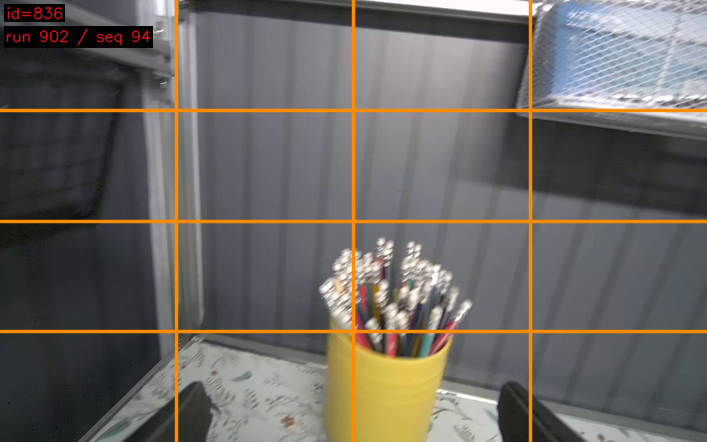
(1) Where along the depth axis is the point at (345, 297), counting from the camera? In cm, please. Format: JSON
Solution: {"result_cm": 26.3}
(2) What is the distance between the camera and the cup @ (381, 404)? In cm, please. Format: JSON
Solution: {"result_cm": 24.3}
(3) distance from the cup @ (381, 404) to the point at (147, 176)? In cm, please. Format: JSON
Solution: {"result_cm": 37.9}
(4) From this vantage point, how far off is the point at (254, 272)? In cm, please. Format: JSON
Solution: {"result_cm": 44.9}
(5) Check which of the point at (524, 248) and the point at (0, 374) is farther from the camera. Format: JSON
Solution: {"result": "point at (524, 248)"}
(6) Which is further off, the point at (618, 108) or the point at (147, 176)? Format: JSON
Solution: {"result": "point at (147, 176)"}
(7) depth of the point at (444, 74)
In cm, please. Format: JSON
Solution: {"result_cm": 35.8}
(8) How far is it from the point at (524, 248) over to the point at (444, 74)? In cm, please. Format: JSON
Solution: {"result_cm": 22.7}
